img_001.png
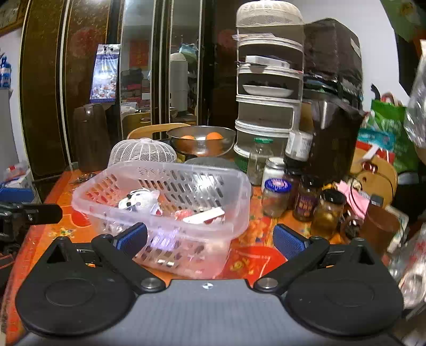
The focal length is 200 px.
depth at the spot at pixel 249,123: 66.2 cm.
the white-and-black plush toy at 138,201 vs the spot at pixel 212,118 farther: The spot at pixel 212,118.
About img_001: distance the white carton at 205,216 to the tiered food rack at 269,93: 45.6 cm.
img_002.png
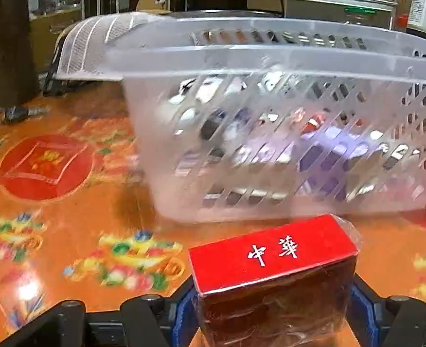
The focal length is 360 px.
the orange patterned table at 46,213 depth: 28.8 cm.
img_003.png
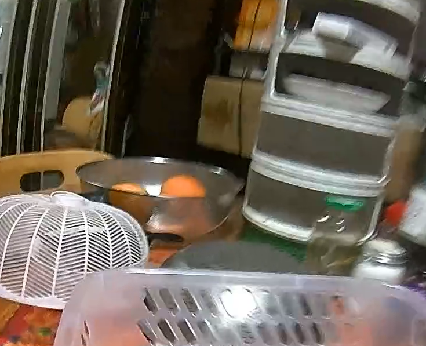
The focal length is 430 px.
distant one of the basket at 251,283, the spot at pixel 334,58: The spot at pixel 334,58.
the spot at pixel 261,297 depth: 33.8 cm.
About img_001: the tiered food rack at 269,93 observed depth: 57.1 cm.
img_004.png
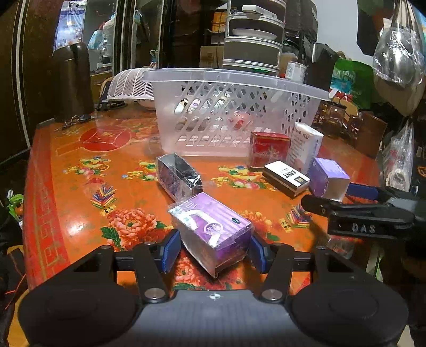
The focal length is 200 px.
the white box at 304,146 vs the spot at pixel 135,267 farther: The white box at 304,146.
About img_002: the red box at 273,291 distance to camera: 11.2 cm.
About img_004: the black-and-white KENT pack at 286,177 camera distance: 24.1 cm.
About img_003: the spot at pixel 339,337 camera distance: 35.1 cm.
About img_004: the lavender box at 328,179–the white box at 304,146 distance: 6.0 cm.
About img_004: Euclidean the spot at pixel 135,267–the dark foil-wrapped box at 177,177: 12.2 cm.
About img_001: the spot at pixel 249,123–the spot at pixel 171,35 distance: 89.7 cm.
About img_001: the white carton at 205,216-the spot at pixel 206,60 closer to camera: The white carton at 205,216.
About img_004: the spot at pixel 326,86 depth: 57.4 cm.
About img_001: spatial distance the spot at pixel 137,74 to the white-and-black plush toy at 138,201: 100.1 cm.
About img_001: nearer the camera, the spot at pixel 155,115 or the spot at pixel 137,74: The spot at pixel 137,74.
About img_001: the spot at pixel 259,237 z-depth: 39.6 cm.
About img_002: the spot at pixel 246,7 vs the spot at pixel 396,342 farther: The spot at pixel 246,7.
